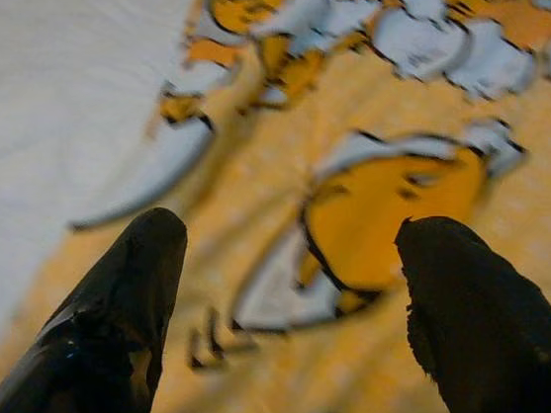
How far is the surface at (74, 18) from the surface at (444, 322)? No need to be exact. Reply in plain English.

The distance from the surface at (74, 18) to the surface at (444, 322) is 60 centimetres.

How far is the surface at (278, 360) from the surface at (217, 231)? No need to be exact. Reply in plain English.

The distance from the surface at (278, 360) to the surface at (217, 231) is 9 centimetres.

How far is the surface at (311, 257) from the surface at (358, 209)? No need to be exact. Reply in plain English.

The distance from the surface at (311, 257) to the surface at (358, 209) is 5 centimetres.

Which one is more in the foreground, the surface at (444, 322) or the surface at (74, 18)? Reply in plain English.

The nearer to the camera, of the surface at (444, 322) and the surface at (74, 18), is the surface at (444, 322).

